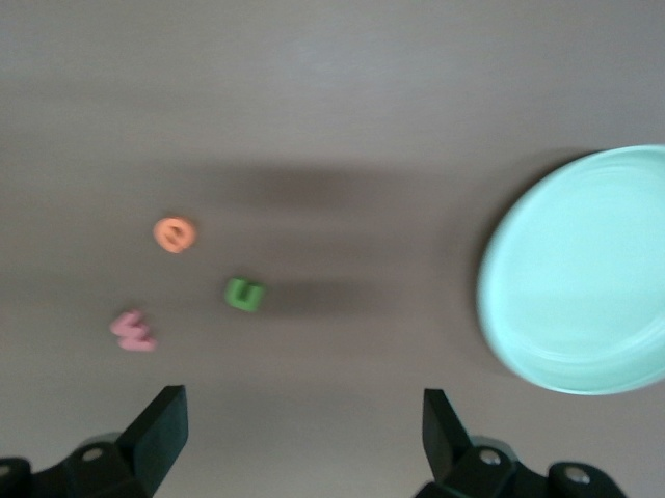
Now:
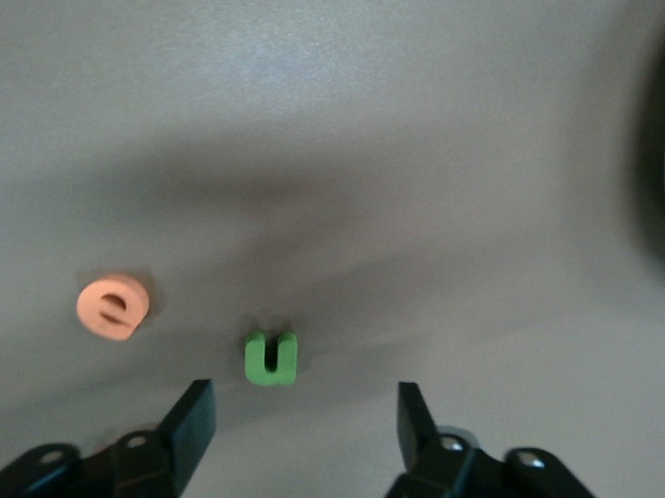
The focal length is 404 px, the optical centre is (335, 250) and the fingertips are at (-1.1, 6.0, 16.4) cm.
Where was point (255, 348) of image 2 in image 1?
[238, 284]
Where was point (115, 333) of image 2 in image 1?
[169, 248]
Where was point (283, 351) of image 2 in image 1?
[254, 292]
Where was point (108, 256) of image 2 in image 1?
[184, 208]
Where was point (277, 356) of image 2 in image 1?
[249, 293]
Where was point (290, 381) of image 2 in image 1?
[252, 309]
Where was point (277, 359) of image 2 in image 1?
[249, 295]
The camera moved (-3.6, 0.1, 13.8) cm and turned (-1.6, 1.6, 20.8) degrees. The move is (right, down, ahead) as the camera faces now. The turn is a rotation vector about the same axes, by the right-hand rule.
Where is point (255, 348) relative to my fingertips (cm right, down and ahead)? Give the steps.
Same point in image 1: (238, 284)
Lens distortion: small
Without the rotation = (238, 284) rotated by (1.6, -1.6, -20.8) degrees = (243, 307)
Shift in y = 307 - 348 = -41 px
Pixels from centre = 307 - 250 = 57 px
Depth = (focal length * move down - pixels from centre * move ahead) / shift = (404 * 0.1 - 57 * 13.8) / (-41) = (40.4 - 786.6) / (-41) = -746.2 / (-41) = 18.2 cm
Right of the camera = (x - centre x) * depth / focal length = (255 - 335) * 18.2 / 404 = -3.6 cm
Down from the camera = (y - centre y) * depth / focal length = (348 - 250) * 18.2 / 404 = 4.4 cm
From the fingertips = (right, down, depth) - fingertips = (-3.6, 4.4, 18.2) - (-1.1, 6.0, 16.4) = (-2.5, -1.6, 1.8) cm
Would closing now pinch that exact spot? no
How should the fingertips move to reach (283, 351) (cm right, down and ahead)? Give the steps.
Same point in image 1: (254, 292)
Lens distortion: small
Without the rotation = (254, 292) rotated by (1.6, -1.6, -20.8) degrees = (261, 309)
Shift in y = 309 - 351 = -42 px
Pixels from centre = 309 - 250 = 59 px
Depth = (focal length * move down - pixels from centre * move ahead) / shift = (404 * 0.1 - 59 * 13.8) / (-42) = (40.4 - 814.2) / (-42) = -773.8 / (-42) = 18.4 cm
Right of the camera = (x - centre x) * depth / focal length = (283 - 335) * 18.4 / 404 = -2.4 cm
Down from the camera = (y - centre y) * depth / focal length = (351 - 250) * 18.4 / 404 = 4.6 cm
From the fingertips = (right, down, depth) - fingertips = (-2.4, 4.6, 18.4) - (-1.1, 6.0, 16.4) = (-1.3, -1.4, 2.0) cm
Would closing now pinch that exact spot? no
